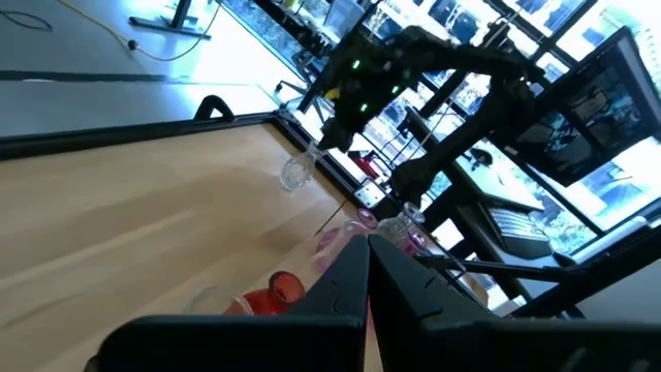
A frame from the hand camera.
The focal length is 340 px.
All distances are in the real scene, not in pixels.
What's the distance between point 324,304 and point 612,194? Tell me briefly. About 3806 millimeters, straight-line.
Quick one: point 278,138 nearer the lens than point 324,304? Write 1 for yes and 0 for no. 0
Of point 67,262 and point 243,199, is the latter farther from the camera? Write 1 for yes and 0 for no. 1
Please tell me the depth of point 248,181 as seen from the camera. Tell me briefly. Depth: 627 millimeters.
